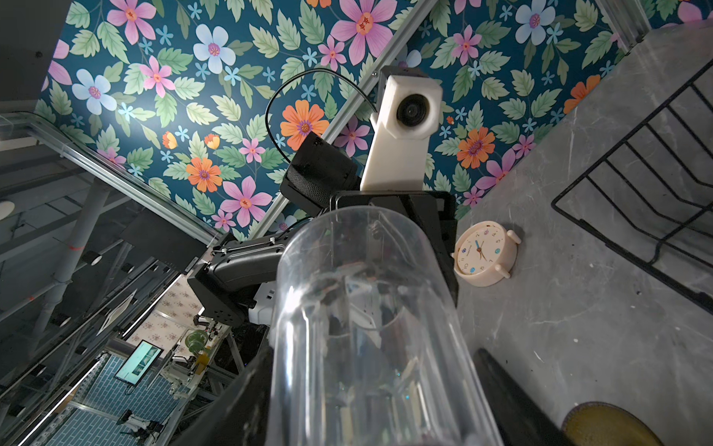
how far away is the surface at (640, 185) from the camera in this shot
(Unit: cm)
35.1 cm
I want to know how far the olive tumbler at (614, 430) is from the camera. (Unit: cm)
20.6 cm
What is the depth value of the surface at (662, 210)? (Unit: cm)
31.3 cm
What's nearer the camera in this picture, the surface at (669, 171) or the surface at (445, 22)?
the surface at (669, 171)
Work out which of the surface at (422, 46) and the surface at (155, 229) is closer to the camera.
the surface at (422, 46)
